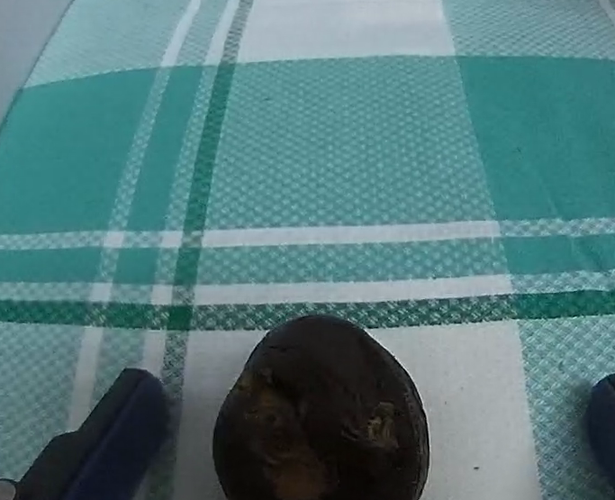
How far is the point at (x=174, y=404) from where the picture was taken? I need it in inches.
4.7
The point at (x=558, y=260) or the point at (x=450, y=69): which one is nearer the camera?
point at (x=558, y=260)
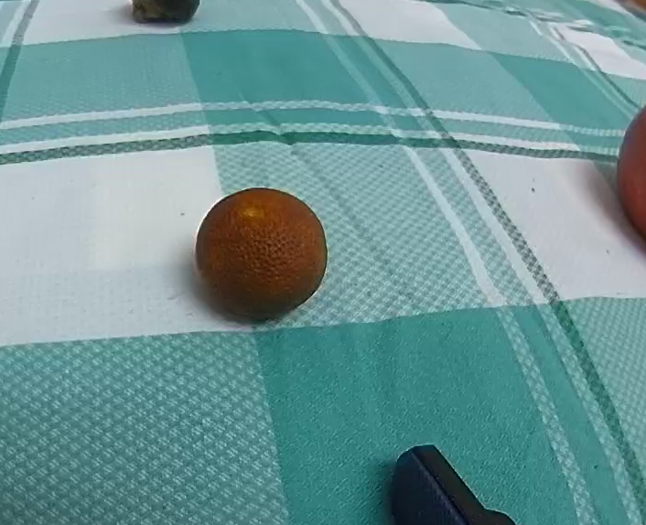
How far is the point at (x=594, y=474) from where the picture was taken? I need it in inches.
5.0
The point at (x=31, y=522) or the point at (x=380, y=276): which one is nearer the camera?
point at (x=31, y=522)
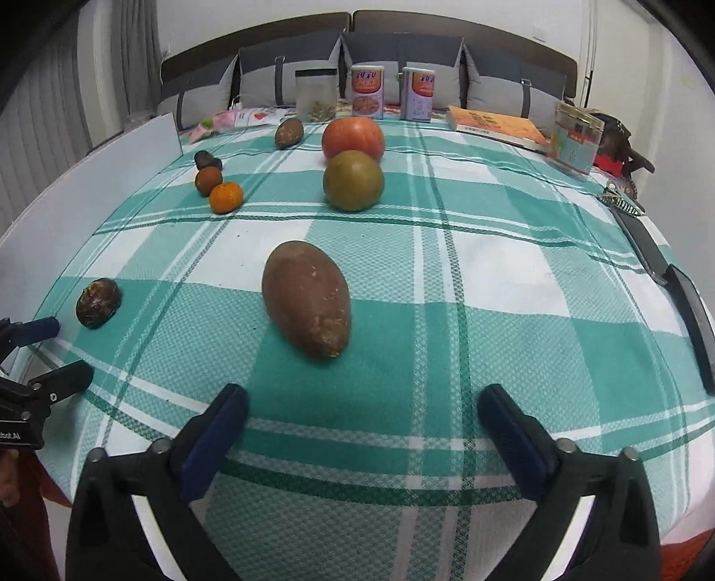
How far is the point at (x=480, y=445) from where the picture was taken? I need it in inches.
3.8
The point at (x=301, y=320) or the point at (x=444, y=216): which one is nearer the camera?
point at (x=301, y=320)
